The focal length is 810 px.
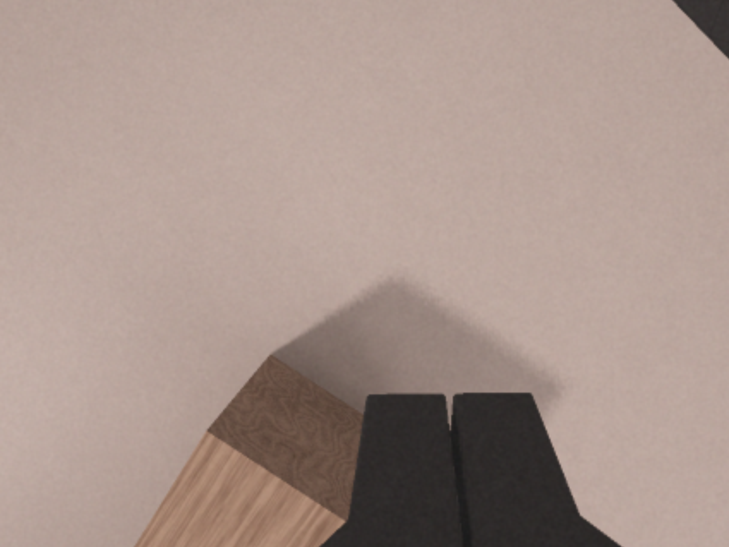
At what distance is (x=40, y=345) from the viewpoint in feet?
0.786

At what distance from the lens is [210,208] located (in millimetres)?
221

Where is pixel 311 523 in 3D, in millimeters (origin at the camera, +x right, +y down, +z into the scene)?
(-12, 55, 180)

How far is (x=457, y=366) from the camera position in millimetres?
221

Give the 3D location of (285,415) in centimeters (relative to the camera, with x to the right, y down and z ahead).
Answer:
(-2.0, 3.6, 20.3)

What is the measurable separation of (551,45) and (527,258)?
2.11 inches

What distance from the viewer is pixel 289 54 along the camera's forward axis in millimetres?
208

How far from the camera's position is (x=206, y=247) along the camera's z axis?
8.83 inches

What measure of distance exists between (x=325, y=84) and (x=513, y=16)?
1.97 inches

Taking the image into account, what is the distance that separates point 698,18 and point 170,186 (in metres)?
0.141

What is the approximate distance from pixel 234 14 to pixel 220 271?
2.70 inches

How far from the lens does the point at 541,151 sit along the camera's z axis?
20.4cm

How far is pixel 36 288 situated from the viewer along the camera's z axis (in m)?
0.236

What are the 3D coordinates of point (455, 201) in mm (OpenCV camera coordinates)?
(24, -19, 210)

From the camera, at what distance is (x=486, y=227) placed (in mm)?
211

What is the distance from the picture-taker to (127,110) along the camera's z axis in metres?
0.219
